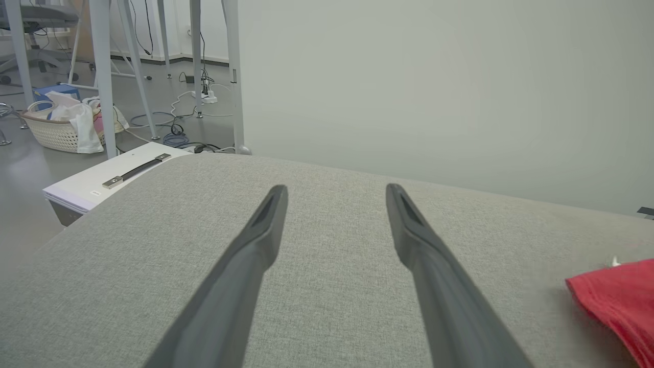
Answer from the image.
Given the point at (x=216, y=290) and the point at (x=56, y=62), the farther one from the lens is the point at (x=56, y=62).
Given the point at (x=206, y=140) and the point at (x=523, y=177), the farther one from the lens is the point at (x=206, y=140).
Given the point at (x=85, y=32) and the point at (x=483, y=148), the farther one from the lens is the point at (x=85, y=32).
The range from the camera to the point at (x=147, y=123) is 1.35 m.
Straight-line distance, the point at (x=147, y=123) to the point at (x=216, y=290): 1.63 m.
The real-world distance between the point at (x=523, y=177) and the point at (x=206, y=140) is approximately 1.35 m.
